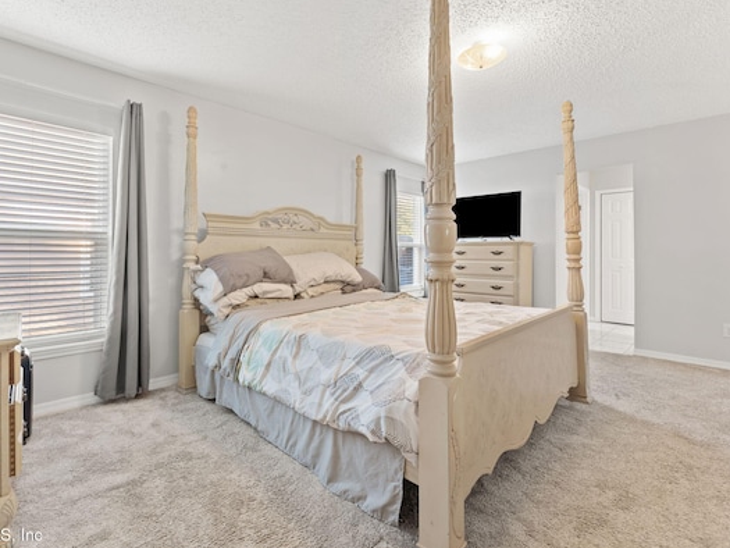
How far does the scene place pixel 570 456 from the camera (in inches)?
80.4

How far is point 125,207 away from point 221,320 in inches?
40.5

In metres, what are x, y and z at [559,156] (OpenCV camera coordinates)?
(2.26, -1.39, 4.62)

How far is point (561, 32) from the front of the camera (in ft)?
7.39

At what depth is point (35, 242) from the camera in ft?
7.45

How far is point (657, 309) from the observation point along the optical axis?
13.6ft

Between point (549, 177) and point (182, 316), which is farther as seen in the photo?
point (549, 177)

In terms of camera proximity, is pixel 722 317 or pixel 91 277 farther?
pixel 722 317

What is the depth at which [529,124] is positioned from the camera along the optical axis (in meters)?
3.90

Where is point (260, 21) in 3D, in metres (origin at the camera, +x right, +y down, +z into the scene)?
(-0.58, -1.40, 2.02)

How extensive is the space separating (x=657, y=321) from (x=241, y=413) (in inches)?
164

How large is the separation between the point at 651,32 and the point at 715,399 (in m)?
2.51

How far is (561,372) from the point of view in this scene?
96.5 inches

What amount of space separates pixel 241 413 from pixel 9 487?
1138 millimetres

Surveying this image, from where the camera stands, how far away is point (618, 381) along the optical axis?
10.8ft

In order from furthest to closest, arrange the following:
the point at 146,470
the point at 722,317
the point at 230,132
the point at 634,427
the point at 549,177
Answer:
the point at 549,177 > the point at 722,317 > the point at 230,132 > the point at 634,427 > the point at 146,470

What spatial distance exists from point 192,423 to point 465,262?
12.2 ft

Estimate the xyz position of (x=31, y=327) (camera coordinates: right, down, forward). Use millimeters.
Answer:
(-2159, 347, 2270)

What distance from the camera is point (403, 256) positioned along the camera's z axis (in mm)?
5350

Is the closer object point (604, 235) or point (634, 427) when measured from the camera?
point (634, 427)

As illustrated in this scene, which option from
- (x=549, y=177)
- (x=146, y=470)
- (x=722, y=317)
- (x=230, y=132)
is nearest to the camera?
(x=146, y=470)

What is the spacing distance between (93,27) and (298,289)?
6.94 feet

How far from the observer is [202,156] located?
304 centimetres
